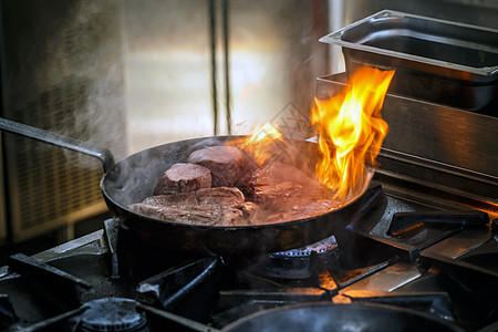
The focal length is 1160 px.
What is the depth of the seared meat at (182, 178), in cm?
129.9
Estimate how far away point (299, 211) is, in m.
1.247
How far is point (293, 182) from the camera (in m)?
1.321
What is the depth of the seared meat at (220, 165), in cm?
133.2
